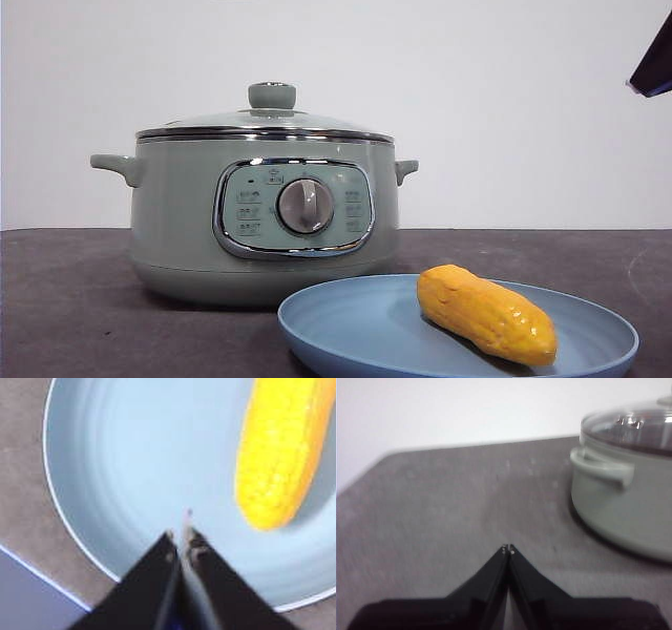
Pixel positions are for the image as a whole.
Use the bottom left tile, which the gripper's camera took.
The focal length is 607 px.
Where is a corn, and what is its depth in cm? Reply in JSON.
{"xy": [301, 385], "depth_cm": 25.5}
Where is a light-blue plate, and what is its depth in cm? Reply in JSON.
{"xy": [130, 405], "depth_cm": 32.3}
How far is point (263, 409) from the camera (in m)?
0.257
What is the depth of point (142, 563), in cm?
11.2
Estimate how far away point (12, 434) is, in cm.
34.8
